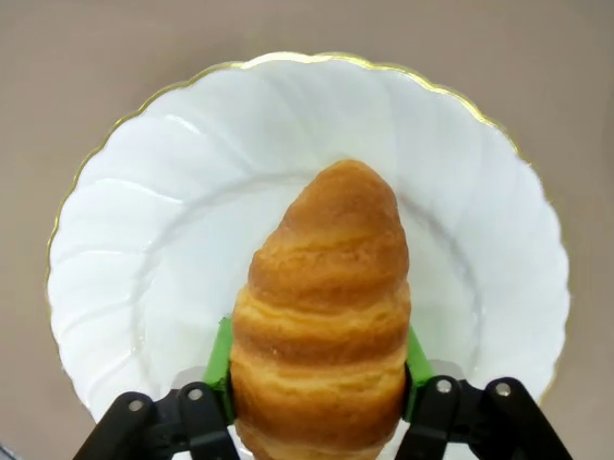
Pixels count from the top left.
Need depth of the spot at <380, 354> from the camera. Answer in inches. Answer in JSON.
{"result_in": 4.1}
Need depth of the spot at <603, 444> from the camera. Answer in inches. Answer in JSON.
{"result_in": 6.9}
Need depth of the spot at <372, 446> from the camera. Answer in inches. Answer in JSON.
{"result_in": 4.1}
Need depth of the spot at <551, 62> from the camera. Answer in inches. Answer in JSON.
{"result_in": 4.8}
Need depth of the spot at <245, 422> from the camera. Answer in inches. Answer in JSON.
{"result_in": 4.3}
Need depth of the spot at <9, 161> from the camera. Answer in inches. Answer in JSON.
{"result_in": 5.5}
